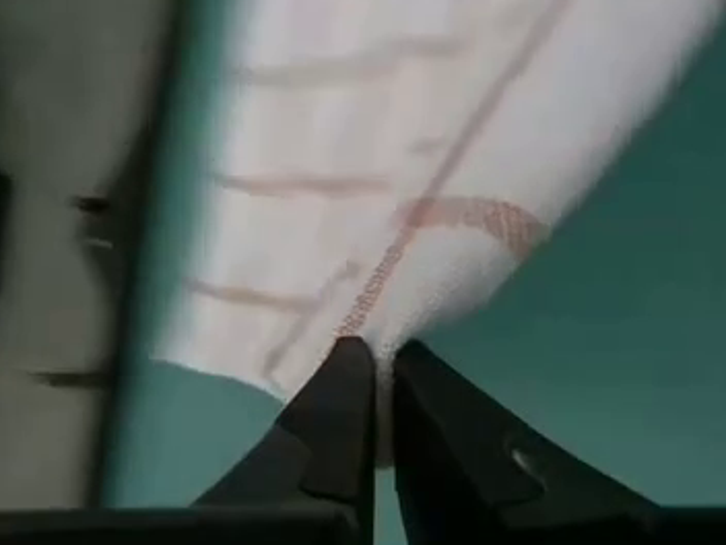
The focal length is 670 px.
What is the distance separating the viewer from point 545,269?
284 millimetres

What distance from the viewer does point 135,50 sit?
222.2cm

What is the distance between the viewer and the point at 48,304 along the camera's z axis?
2.363 meters

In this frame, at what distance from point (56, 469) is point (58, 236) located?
0.824 meters

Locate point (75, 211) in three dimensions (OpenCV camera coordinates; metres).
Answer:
(-1.037, -0.219, 2.333)

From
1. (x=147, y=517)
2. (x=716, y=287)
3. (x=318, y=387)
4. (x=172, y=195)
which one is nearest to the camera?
(x=147, y=517)

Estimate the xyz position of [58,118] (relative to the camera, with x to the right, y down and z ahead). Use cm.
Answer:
(-117.4, -59.2, 248.6)

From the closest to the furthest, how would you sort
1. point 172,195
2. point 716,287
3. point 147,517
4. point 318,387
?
point 147,517, point 318,387, point 716,287, point 172,195

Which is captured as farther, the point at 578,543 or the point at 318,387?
the point at 318,387

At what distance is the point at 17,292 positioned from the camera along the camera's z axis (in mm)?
2515

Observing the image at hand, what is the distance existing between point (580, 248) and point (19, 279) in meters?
2.658

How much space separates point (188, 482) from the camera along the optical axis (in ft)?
1.321

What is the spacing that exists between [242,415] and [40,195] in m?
2.453

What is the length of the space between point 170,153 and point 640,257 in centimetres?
30.5

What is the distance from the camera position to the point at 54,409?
2.242 meters

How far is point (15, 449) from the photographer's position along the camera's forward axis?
2.373 metres

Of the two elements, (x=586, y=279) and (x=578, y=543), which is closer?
(x=578, y=543)

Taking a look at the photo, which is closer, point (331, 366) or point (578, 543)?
point (578, 543)

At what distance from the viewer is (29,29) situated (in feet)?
8.986

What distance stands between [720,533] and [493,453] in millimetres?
34

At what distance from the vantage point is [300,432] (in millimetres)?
73

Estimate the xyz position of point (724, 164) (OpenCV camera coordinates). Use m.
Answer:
(0.131, -0.040, 0.250)

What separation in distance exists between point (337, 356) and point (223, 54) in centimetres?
36.6
